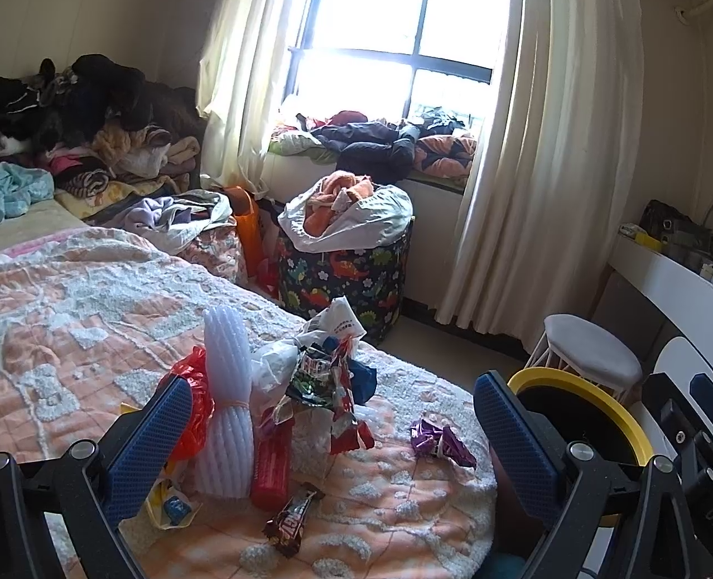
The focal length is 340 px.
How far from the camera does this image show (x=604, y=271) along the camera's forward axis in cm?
117.4

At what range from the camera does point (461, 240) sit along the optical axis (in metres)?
1.310

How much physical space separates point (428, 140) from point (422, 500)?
1.472 meters

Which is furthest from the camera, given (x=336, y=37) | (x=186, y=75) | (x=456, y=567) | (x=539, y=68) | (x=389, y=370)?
(x=336, y=37)

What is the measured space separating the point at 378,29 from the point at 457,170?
1.410 m

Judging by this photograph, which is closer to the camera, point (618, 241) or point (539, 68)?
point (539, 68)

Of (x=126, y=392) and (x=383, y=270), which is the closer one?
(x=126, y=392)

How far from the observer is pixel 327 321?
0.364m

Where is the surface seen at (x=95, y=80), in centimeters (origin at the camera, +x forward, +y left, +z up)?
(100.3, 116.9, 96.8)

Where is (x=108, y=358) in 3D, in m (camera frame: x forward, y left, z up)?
(0.302, 0.272, -0.078)

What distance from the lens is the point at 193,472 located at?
192mm

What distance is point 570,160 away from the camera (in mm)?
1098

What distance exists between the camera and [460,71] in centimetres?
178.8

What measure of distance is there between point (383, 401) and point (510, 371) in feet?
3.959

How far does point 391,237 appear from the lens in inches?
46.38

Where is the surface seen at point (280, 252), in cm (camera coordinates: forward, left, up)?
(133.9, 29.9, 14.8)

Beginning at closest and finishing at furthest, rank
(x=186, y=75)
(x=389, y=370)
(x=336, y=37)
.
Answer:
(x=389, y=370) → (x=186, y=75) → (x=336, y=37)

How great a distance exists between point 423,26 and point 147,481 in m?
2.515

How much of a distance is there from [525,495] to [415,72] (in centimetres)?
239.3

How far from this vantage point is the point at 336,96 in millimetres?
2144

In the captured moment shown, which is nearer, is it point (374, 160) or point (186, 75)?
point (374, 160)

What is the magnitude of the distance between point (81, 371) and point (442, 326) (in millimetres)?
1470

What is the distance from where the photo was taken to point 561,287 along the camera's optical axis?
1209 mm
